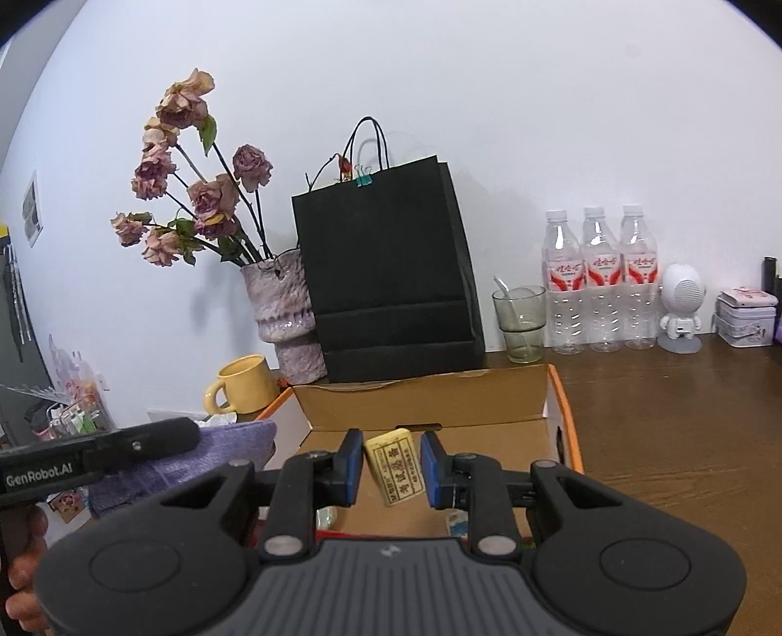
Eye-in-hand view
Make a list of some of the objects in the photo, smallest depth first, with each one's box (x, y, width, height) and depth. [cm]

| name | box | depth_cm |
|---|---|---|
| dried pink rose | [156, 68, 59, 62] | 31.9 |
| cardboard box | [261, 365, 322, 171] | 40.6 |
| white astronaut figurine | [658, 264, 48, 89] | 41.3 |
| dried pink rose | [143, 116, 36, 35] | 42.6 |
| clear plastic bottle | [620, 204, 38, 145] | 43.7 |
| dried pink rose | [233, 145, 40, 47] | 45.5 |
| clear plastic bottle | [582, 206, 40, 146] | 46.3 |
| dried pink rose | [188, 173, 51, 49] | 46.9 |
| clear plastic bottle | [543, 210, 43, 144] | 49.2 |
| dried pink rose | [131, 146, 45, 54] | 49.3 |
| dried pink rose | [195, 213, 44, 27] | 49.5 |
| dried pink rose | [142, 229, 40, 38] | 50.3 |
| black paper bag | [293, 150, 191, 232] | 51.9 |
| clear drinking glass | [492, 286, 54, 77] | 52.2 |
| dried pink rose | [111, 213, 38, 34] | 54.1 |
| yellow mug | [203, 354, 77, 61] | 59.1 |
| marbled ceramic vase | [242, 249, 84, 136] | 59.9 |

